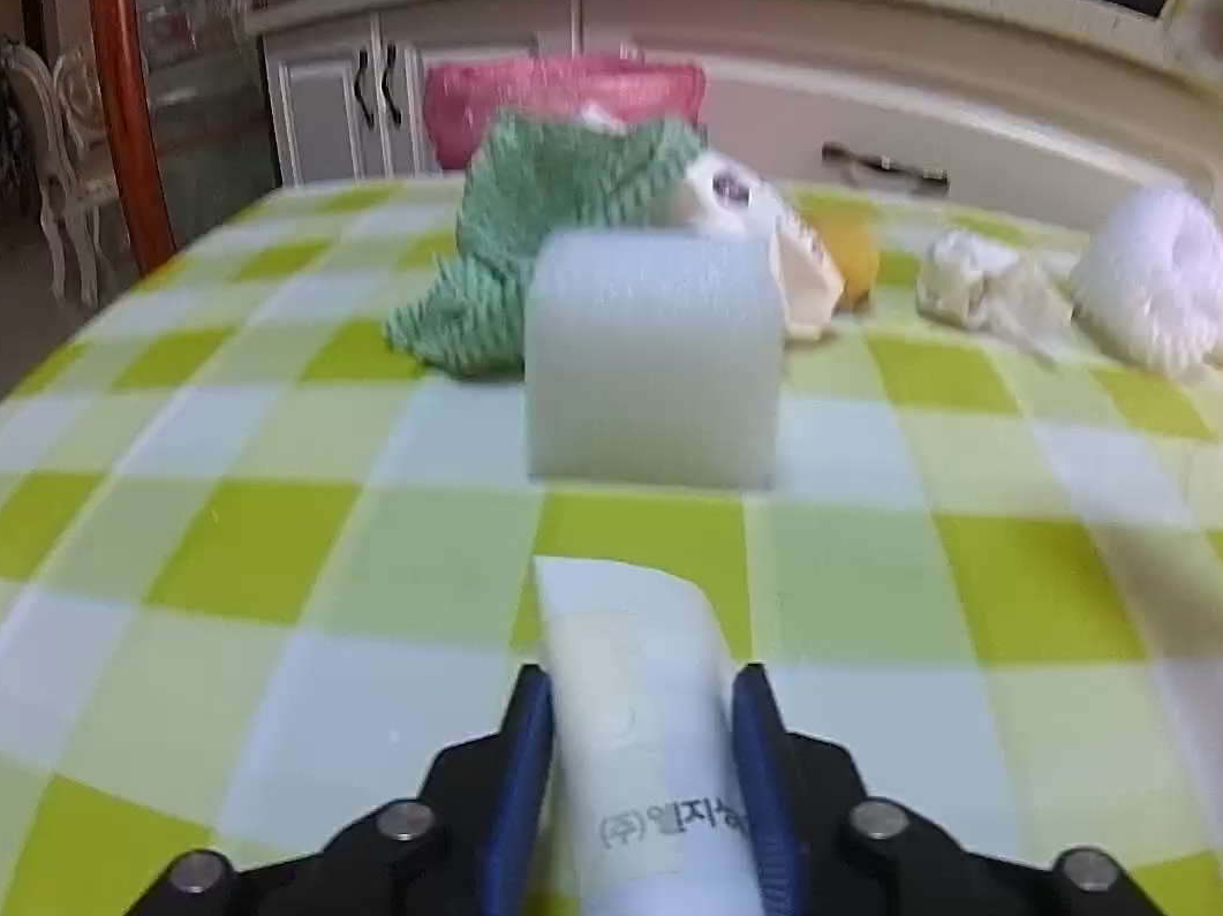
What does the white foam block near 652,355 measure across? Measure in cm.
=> 7.0 centimeters.
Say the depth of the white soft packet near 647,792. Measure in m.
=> 0.104 meters.
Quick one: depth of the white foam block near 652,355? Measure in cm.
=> 18.1 centimeters.
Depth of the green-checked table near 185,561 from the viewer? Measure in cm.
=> 17.8 centimeters.
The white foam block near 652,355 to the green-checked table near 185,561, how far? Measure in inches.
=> 5.8 inches.
